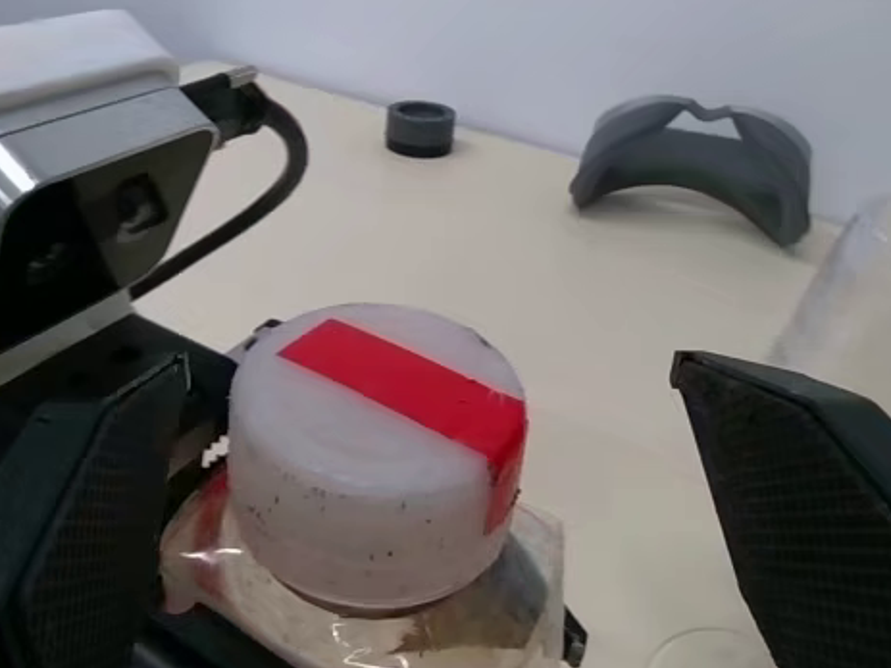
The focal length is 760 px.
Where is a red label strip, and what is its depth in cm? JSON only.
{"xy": [412, 385], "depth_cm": 10.1}
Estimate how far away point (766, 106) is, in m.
0.623
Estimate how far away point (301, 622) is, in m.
0.111
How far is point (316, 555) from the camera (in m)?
0.099
